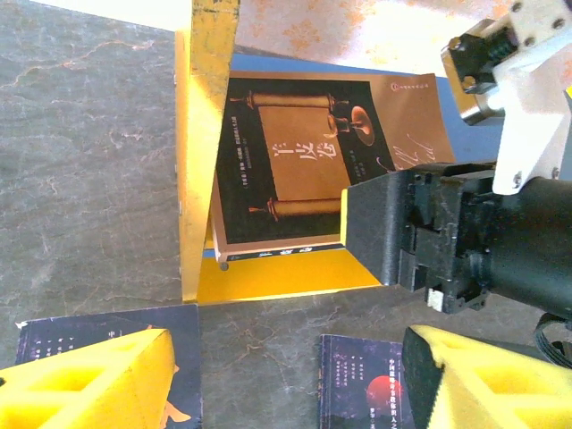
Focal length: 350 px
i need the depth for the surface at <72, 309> 12.7 in
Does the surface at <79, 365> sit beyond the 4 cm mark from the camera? yes
